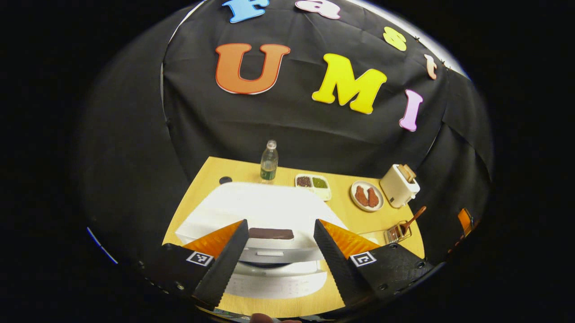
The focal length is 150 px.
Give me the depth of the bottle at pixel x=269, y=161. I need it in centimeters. 44.9 cm from the camera.
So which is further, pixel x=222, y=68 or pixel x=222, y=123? The farther one is pixel x=222, y=123.
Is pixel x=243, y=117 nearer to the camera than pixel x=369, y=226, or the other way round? pixel x=369, y=226
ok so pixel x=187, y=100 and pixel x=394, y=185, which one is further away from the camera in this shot Pixel x=394, y=185 is the farther one.
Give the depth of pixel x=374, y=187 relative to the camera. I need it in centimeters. The camera is 60.2 cm from pixel x=374, y=187.
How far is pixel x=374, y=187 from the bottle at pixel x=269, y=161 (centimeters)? Close to 52.8 cm.
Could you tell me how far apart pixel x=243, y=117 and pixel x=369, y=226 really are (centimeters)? 73.5 cm or so.
